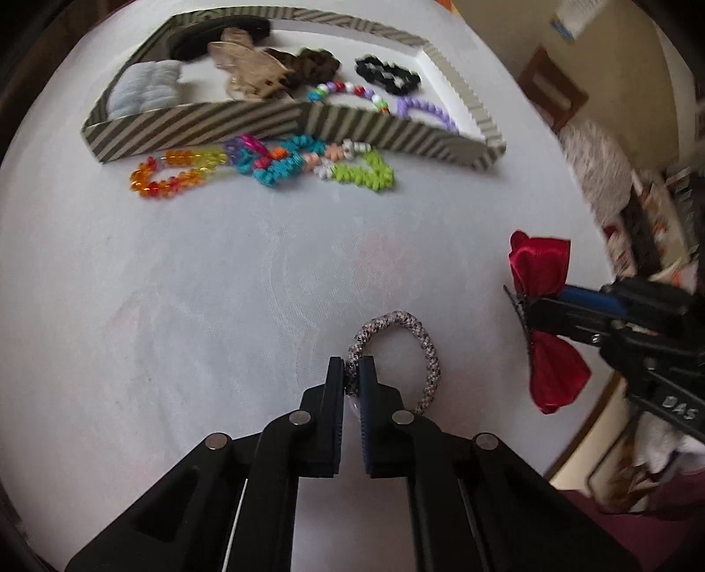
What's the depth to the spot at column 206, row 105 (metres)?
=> 0.105 m
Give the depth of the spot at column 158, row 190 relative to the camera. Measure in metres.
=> 0.117 m
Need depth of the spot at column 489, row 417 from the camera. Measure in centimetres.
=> 15.9 cm
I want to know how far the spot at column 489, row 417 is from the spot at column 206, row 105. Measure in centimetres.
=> 26.4 cm
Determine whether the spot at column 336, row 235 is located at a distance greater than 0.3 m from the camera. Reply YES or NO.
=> NO
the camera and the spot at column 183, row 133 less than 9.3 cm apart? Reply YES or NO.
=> NO
